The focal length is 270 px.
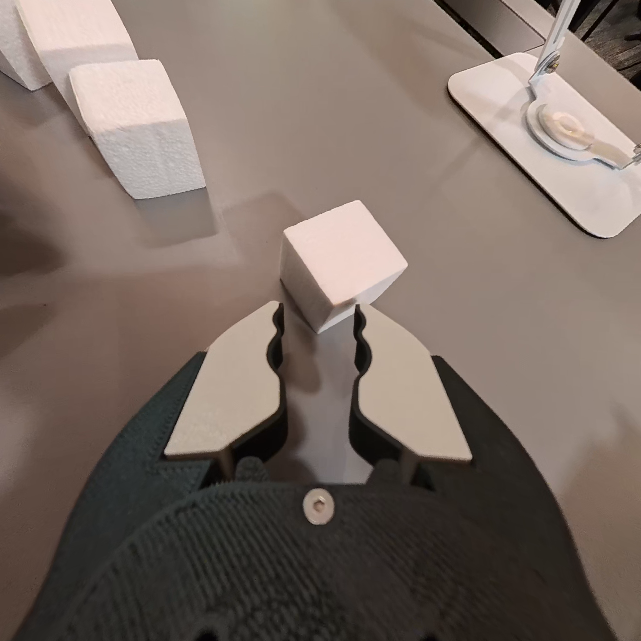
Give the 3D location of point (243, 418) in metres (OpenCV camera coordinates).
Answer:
(-0.020, 0.026, 0.071)

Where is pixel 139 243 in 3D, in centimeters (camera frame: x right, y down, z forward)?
(-11.5, -4.9, 17.0)

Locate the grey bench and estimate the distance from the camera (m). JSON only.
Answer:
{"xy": [312, 104], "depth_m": 0.238}

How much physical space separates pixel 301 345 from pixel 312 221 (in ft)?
0.241

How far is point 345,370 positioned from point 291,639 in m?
0.133

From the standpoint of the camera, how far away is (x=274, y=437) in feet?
0.239

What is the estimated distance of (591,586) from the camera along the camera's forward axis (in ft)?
0.500

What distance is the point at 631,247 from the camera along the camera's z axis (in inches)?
9.93

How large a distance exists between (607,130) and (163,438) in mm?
491

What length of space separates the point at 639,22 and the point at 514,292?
13.123 feet

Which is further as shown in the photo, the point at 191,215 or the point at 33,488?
the point at 191,215

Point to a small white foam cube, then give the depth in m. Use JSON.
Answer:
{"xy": [340, 256], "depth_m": 0.135}

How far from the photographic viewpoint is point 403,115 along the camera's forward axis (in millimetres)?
255

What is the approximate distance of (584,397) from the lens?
0.191 m

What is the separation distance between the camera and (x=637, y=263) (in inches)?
9.68

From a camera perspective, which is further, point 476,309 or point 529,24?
point 529,24

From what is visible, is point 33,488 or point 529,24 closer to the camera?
point 33,488

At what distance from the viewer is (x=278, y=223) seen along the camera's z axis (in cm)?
19.3

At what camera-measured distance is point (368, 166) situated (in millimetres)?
227
